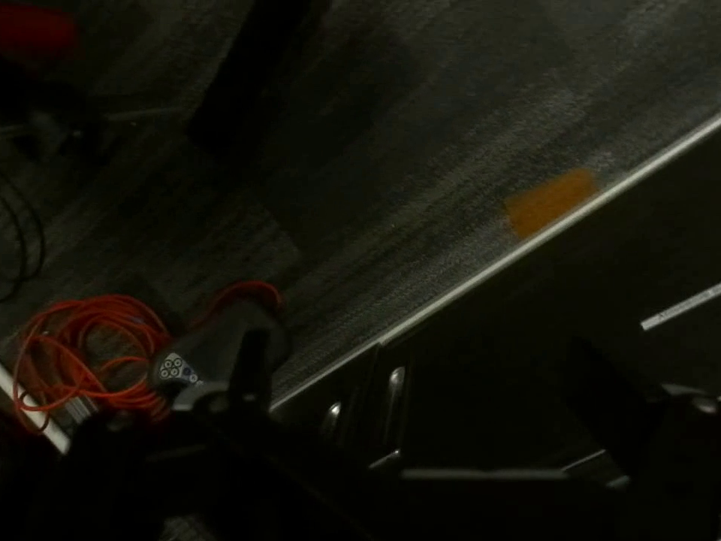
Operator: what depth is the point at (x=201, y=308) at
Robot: I'd say 42.0 in.
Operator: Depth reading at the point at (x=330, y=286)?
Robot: I'd estimate 39.3 in.
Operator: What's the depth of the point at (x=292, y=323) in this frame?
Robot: Somewhere near 40.9 in.
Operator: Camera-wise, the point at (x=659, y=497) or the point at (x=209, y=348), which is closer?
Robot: That would be the point at (x=659, y=497).
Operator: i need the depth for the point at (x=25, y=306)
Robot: Close to 44.9 in.
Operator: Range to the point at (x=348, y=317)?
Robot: Looks like 39.8 in.
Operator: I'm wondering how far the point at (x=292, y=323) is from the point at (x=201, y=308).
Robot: That's roughly 7.4 in.
